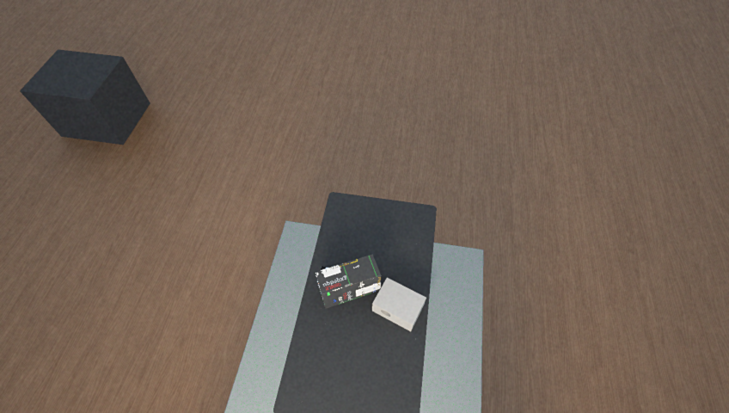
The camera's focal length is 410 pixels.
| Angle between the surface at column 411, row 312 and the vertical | 90 degrees |
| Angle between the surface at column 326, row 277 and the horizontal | 0 degrees |
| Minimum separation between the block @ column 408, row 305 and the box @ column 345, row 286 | 0.8 cm |
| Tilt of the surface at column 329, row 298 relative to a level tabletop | 90 degrees |
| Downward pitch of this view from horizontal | 57 degrees |
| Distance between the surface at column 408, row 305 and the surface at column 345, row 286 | 15.7 cm |
